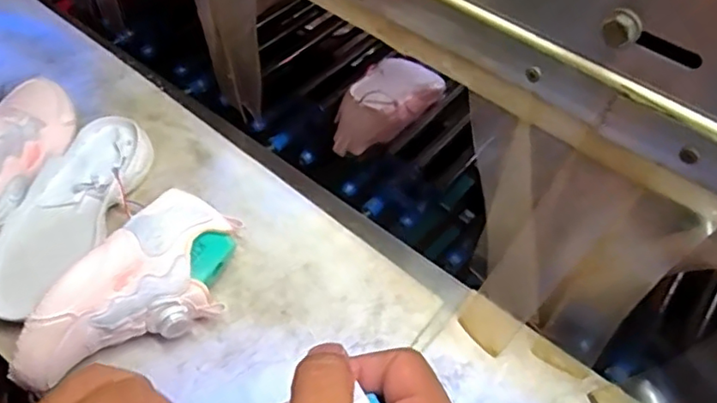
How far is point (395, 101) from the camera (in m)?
0.655
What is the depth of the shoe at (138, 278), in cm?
46.4
